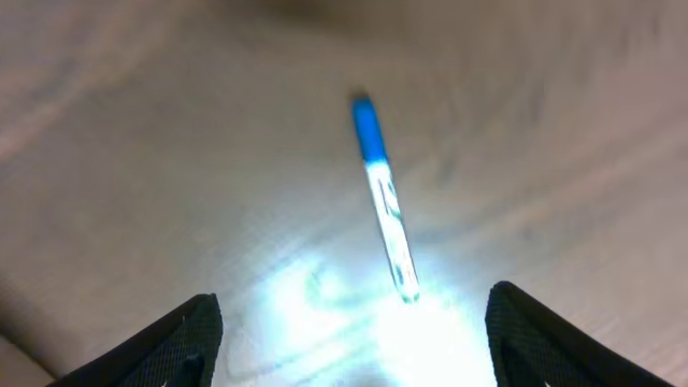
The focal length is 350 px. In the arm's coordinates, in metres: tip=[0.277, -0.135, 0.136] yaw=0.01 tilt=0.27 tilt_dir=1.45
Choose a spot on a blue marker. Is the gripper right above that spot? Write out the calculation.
Blue marker: pixel (369, 132)
Spot straight below the gripper: (334, 207)
Error right in the picture ≈ 0.022 m
Error up in the picture ≈ 0.051 m
Picture right, in the arm's axes = (cos(yaw), sin(yaw)) = (cos(0.01), sin(0.01)) = (1.000, 0.010)
Picture up, in the arm's axes = (-sin(yaw), cos(yaw)) = (-0.010, 1.000)
Move = error right × picture right + error up × picture up = 0.022 × (1.000, 0.010) + 0.051 × (-0.010, 1.000) = (0.021, 0.051) m
Goal = tip + move = (0.277, -0.135) + (0.021, 0.051) = (0.298, -0.084) m
Length of the move = √(0.021² + 0.051²) = 0.055 m
Lined up (within 0.02 m)? 0.055 ≥ 0.02, so no
